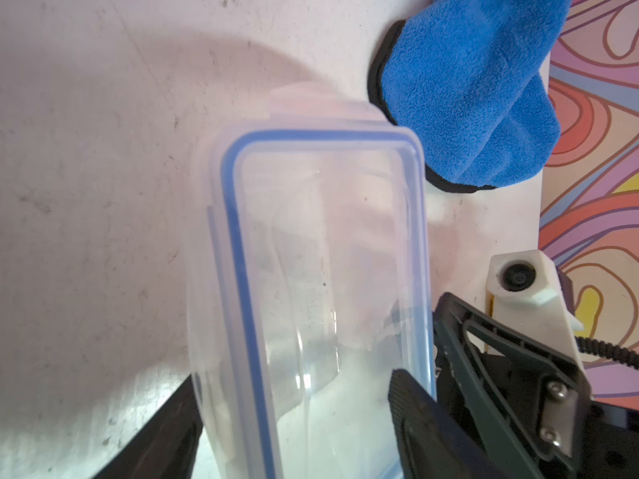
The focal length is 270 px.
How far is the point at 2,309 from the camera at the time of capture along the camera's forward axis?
0.073m

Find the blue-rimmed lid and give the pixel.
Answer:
(318, 248)

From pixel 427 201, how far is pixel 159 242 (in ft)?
0.645

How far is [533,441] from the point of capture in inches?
4.79

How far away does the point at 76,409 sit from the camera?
86mm

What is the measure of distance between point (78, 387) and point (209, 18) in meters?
0.140

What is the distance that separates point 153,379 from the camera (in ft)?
0.332

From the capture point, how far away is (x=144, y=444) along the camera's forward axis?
6.1 cm

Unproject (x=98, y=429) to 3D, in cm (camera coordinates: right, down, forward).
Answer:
(-8.0, 6.4, 9.1)

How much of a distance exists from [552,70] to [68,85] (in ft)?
2.096

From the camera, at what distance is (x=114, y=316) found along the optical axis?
0.300ft

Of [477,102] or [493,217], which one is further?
[493,217]

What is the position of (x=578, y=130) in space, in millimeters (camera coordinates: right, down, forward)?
(393, -157, 445)

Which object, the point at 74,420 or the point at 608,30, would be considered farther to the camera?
the point at 608,30

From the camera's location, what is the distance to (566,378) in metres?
0.141

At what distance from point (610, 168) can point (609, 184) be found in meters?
0.021

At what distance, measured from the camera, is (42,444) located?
0.265ft

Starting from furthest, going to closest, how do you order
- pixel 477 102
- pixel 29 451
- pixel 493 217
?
1. pixel 493 217
2. pixel 477 102
3. pixel 29 451
